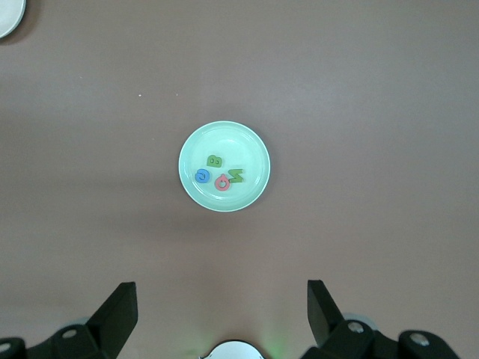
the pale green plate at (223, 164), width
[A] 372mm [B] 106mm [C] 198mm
C
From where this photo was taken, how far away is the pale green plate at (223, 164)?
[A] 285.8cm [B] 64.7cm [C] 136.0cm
B
